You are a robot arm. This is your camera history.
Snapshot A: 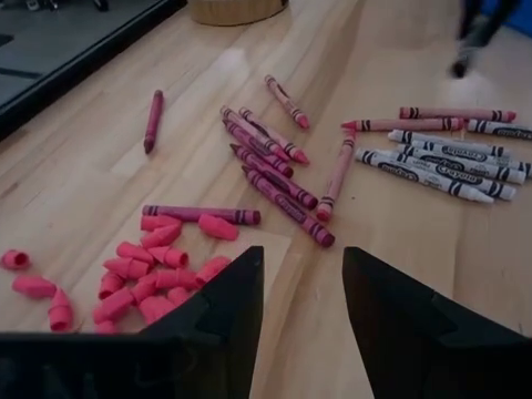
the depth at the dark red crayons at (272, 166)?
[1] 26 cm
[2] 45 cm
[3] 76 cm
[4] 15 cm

1

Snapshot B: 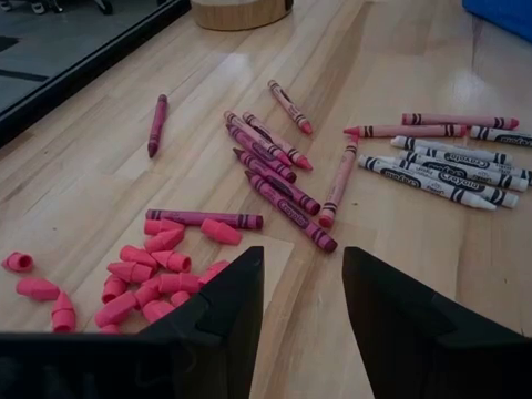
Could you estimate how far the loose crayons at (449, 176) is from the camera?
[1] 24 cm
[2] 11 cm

1

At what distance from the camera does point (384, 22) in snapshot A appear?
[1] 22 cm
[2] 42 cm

2

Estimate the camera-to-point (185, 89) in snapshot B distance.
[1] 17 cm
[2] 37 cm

2

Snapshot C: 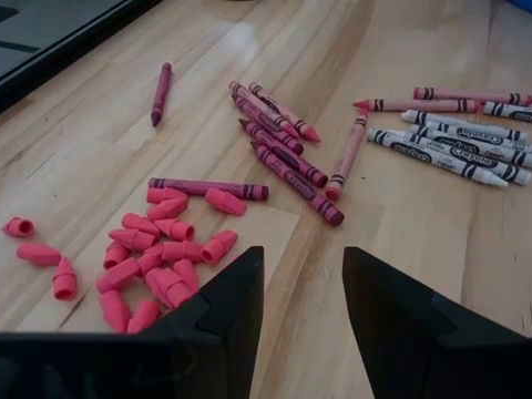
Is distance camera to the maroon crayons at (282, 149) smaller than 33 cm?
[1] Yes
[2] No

1

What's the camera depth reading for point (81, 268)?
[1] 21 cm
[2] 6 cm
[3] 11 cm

1

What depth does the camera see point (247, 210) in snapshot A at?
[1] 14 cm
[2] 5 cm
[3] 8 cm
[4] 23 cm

4

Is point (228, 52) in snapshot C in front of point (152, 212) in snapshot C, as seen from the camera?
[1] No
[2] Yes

1

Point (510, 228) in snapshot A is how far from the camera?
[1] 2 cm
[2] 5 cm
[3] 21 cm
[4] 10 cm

3

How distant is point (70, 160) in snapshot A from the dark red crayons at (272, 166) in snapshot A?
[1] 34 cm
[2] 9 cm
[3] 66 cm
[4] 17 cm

4

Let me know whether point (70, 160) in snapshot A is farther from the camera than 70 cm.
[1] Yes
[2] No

2

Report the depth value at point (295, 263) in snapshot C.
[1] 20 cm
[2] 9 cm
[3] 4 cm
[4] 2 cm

1

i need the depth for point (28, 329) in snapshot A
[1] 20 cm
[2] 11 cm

1

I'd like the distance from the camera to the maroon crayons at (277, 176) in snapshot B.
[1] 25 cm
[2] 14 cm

1

